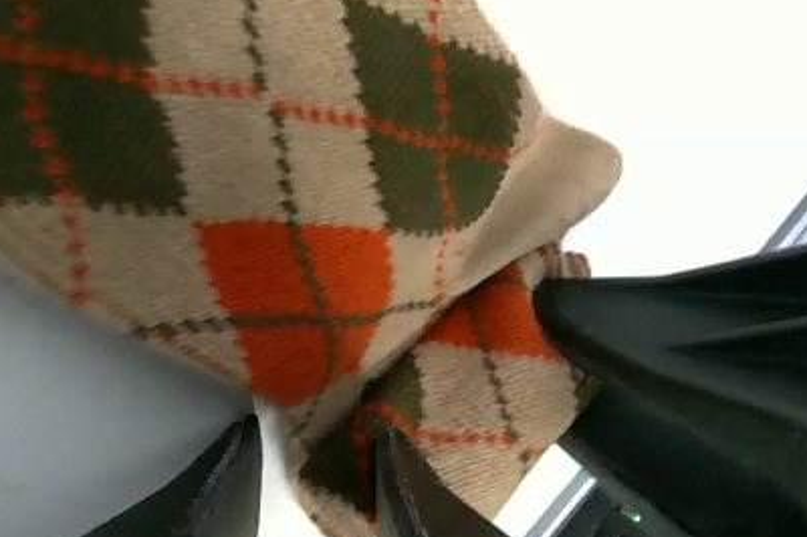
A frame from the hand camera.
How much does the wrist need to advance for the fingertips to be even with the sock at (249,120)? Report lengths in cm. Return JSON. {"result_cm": 0.8}
